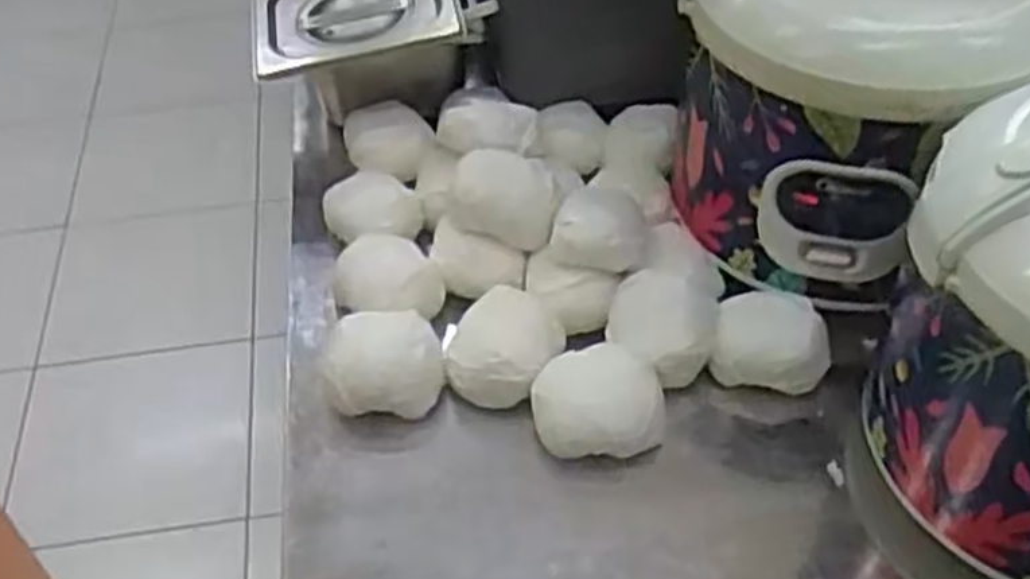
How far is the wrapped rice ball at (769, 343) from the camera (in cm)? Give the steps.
Opposite edges: (709, 356), (831, 356)
True size ~ 8.3 cm
Size in pixels = 831 - 709 = 122 px
Focal length ~ 1050 px
Depth = focal length * true size / size in pixels = 1050 * 8.3 / 122 = 71.4 cm
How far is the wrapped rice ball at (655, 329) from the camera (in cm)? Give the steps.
Opposite edges: (618, 285), (708, 360)
True size ~ 8.1 cm
Size in pixels = sqrt((708 - 618)**2 + (360 - 285)**2) = 117 px
Depth = focal length * true size / size in pixels = 1050 * 8.1 / 117 = 72.7 cm
